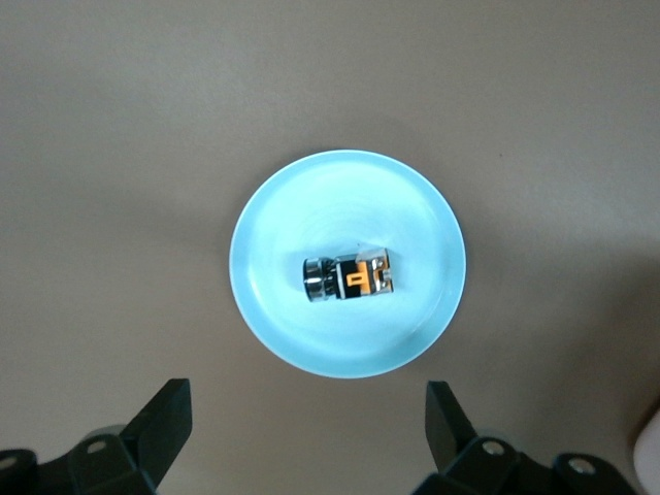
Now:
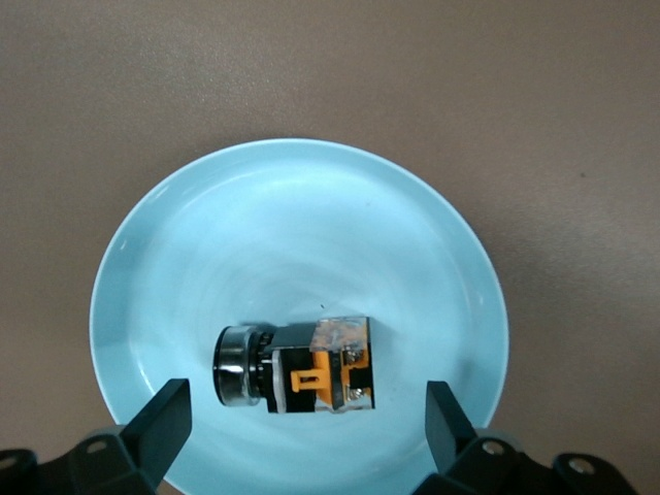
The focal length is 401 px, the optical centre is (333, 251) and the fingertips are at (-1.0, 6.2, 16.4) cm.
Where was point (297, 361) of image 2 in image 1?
[349, 269]
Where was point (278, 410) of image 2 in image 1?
[341, 297]
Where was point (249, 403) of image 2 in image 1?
[324, 299]
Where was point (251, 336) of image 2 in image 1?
[321, 262]
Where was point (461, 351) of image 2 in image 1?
[441, 262]
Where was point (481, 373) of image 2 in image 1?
[453, 272]
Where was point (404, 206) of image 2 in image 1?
[402, 183]
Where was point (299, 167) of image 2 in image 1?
[341, 165]
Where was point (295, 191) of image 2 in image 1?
[340, 179]
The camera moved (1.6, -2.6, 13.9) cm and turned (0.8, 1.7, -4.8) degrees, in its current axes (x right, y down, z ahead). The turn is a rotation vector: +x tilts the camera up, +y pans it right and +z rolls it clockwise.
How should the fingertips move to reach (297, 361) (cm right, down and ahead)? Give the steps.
Same point in image 1: (349, 269)
Lens distortion: small
With the camera's turn undone = (349, 269) rotated by (-0.8, -1.7, 4.8) degrees = (335, 275)
Shift in y = 275 - 361 = -86 px
Pixels from centre = 275 - 251 = 24 px
Depth = (focal length · move down - pixels from centre · move ahead) / shift = (401 · (-2.6) - 24 · 13.9) / (-86) = (-1042.6 - 333.6) / (-86) = -1376.2 / (-86) = 16.0 cm
Right of the camera = (x - centre x) · depth / focal length = (297 - 333) · 16.0 / 401 = -1.4 cm
Down from the camera = (y - centre y) · depth / focal length = (361 - 251) · 16.0 / 401 = 4.4 cm
Offset = (right, down, depth) - fingertips = (-1.4, 4.4, 16.0) - (-1.0, 6.2, 16.4) = (-0.4, -1.8, -0.4) cm
Would the fingertips close on that exact spot? no
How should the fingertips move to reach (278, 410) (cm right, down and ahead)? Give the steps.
Same point in image 1: (341, 297)
Lens distortion: small
With the camera's turn undone = (341, 297) rotated by (-0.8, -1.7, 4.8) degrees = (325, 303)
Shift in y = 303 - 410 = -107 px
Pixels from centre = 303 - 251 = 52 px
Depth = (focal length · move down - pixels from centre · move ahead) / shift = (401 · (-2.6) - 52 · 13.9) / (-107) = (-1042.6 - 722.8) / (-107) = -1765.4 / (-107) = 16.5 cm
Right of the camera = (x - centre x) · depth / focal length = (278 - 333) · 16.5 / 401 = -2.3 cm
Down from the camera = (y - centre y) · depth / focal length = (410 - 251) · 16.5 / 401 = 6.5 cm
Offset = (right, down, depth) - fingertips = (-2.3, 6.5, 16.5) - (-1.0, 6.2, 16.4) = (-1.3, 0.3, 0.1) cm
Would the fingertips close on that exact spot? yes
